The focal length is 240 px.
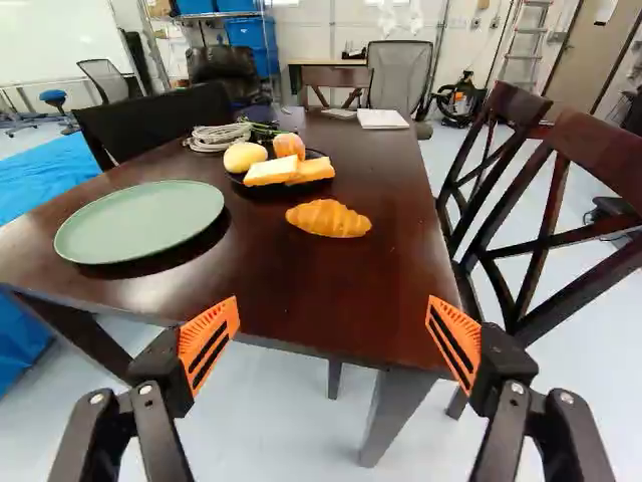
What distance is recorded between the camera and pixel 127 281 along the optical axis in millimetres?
298

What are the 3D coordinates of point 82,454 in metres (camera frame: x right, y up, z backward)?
(-0.087, -0.071, -0.077)

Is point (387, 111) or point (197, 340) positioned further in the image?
point (387, 111)

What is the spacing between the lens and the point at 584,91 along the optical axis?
3.539 metres

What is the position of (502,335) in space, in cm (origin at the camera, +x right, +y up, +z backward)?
(9.1, -4.4, -12.5)

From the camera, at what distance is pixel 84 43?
2.777 meters

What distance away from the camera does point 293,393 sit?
85.1cm

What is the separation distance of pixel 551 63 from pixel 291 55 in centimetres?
388.2

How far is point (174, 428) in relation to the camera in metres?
0.089

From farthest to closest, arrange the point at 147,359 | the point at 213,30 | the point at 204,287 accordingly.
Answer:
the point at 213,30 → the point at 204,287 → the point at 147,359

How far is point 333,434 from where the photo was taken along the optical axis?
0.760 m

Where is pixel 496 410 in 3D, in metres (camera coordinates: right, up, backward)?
(0.067, -0.064, -0.095)

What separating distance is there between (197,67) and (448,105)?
353.2cm

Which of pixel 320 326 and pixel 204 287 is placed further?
pixel 204 287

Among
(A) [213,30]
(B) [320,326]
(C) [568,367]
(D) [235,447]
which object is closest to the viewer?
(B) [320,326]

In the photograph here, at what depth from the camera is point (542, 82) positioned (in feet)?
11.768

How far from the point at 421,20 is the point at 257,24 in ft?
6.966

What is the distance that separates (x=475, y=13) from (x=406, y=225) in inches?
182.49

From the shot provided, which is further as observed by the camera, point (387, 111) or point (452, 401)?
point (387, 111)

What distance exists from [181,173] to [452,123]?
4.424 m

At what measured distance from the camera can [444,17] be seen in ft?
10.415

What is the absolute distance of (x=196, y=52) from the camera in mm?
2211

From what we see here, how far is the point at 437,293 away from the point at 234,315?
0.756ft
